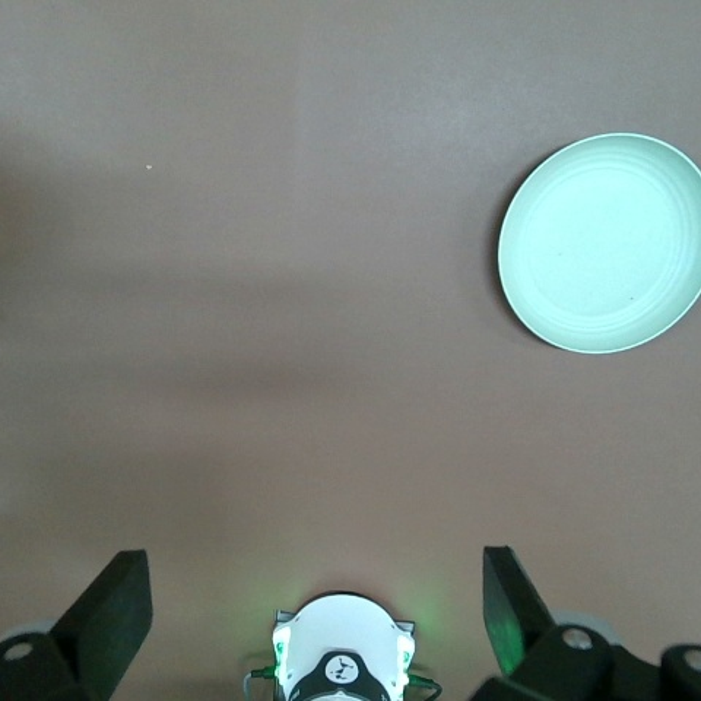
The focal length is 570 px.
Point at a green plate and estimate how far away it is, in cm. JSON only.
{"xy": [611, 227], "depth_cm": 59.0}
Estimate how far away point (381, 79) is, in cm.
56.3
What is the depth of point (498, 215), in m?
0.595
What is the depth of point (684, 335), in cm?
62.2
